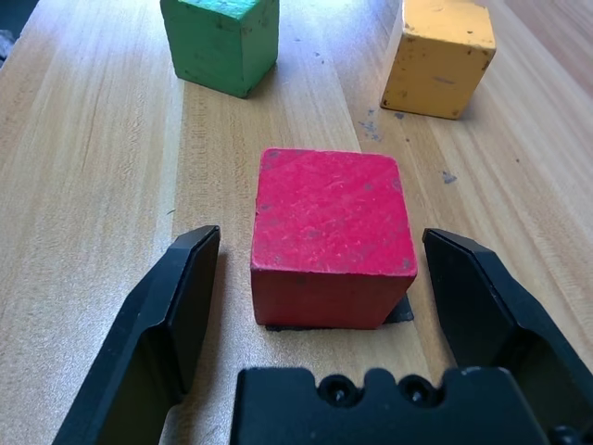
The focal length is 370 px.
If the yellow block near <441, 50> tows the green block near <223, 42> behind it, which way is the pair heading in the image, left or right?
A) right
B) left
A)
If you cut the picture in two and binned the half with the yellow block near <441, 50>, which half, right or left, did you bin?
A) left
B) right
B)
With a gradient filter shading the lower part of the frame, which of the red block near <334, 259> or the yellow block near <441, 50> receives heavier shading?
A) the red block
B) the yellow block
A)
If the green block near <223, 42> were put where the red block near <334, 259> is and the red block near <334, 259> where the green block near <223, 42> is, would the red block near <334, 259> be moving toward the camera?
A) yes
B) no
B)
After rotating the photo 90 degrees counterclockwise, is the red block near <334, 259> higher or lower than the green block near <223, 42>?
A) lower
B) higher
B)
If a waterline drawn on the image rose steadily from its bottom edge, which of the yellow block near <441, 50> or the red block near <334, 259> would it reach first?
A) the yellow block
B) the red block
B)
